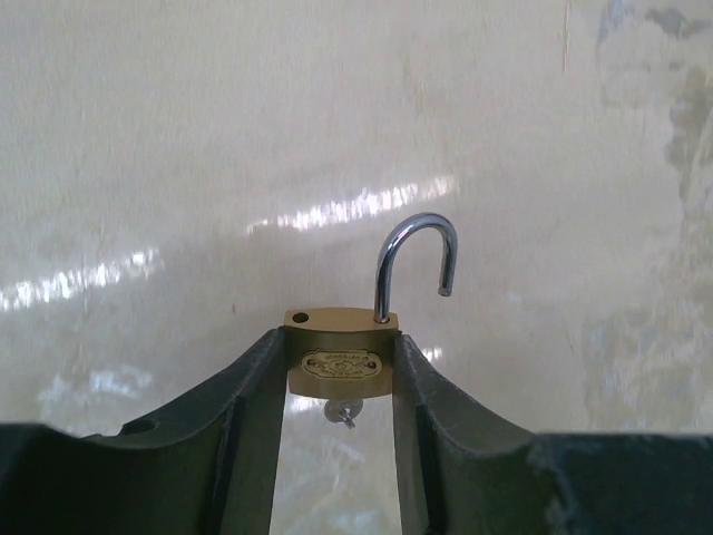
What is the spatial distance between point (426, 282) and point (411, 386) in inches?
4.80

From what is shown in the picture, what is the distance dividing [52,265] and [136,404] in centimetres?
6.9

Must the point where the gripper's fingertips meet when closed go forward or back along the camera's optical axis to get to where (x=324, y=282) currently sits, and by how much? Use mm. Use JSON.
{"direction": "forward", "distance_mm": 57}

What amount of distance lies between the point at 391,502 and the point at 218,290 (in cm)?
13.6

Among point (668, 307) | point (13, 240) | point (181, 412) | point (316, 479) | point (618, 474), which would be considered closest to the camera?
point (618, 474)

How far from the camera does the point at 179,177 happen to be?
0.622 ft

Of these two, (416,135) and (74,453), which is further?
(416,135)

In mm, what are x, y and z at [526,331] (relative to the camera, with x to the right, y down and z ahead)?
(86, 32, 229)

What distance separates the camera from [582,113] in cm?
23.0

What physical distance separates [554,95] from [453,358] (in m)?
0.147

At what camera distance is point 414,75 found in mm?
210

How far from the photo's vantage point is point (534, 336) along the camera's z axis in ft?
0.756

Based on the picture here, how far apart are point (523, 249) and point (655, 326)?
97mm

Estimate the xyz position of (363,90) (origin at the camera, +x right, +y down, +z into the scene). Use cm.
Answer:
(0.0, -8.5, 20.5)

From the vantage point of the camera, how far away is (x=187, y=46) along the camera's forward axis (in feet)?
0.616

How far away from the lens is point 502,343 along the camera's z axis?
0.227 meters

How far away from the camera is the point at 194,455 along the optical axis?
2.41 inches

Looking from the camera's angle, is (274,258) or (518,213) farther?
(518,213)

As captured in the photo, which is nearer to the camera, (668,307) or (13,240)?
(13,240)

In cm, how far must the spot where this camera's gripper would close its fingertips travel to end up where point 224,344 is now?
7.4

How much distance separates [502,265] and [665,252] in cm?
10.3

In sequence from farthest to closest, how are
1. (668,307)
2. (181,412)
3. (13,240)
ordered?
(668,307)
(13,240)
(181,412)

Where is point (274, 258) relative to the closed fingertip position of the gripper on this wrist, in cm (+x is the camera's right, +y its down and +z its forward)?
(-3.3, -3.0, 5.2)

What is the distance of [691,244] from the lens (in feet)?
0.819

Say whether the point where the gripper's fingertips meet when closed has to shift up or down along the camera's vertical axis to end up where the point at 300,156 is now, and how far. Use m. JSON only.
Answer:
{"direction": "up", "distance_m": 0.077}

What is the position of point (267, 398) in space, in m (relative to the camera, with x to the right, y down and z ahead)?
(-0.024, 0.032, 0.108)

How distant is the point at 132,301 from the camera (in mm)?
188
